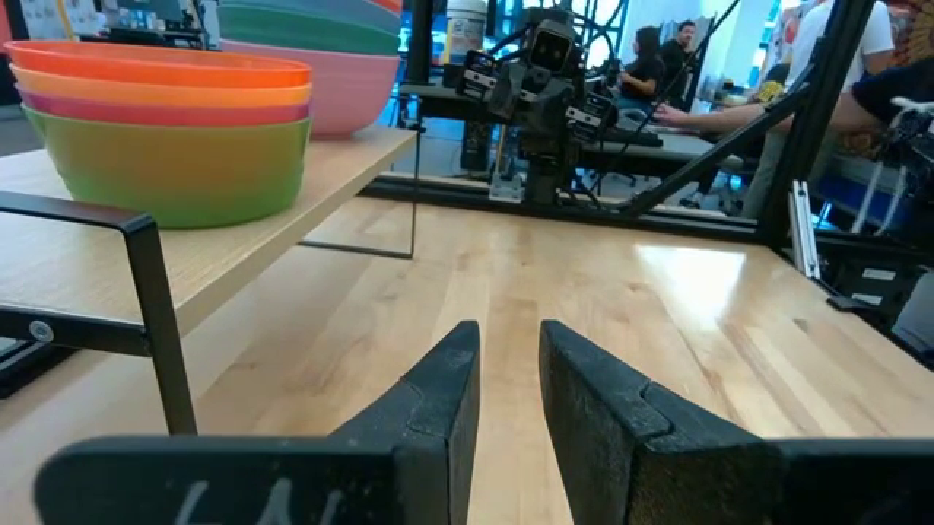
<question>Please state the horizontal and vertical adjustment that aligns the gripper's axis with the round green plastic bowl at [202, 175]. Give it in cm.</question>
<answer>Go 12.5 centimetres to the left and 2.4 centimetres up.</answer>
<question>Report fingertip-to-round pink plastic bowl at [355, 78] range. Give it in cm.</question>
<answer>Estimated at 33.5 centimetres.</answer>
<question>What's the camera's distance to the round green plastic bowl at [202, 175], in cm?</question>
<answer>About 20.0 centimetres.</answer>
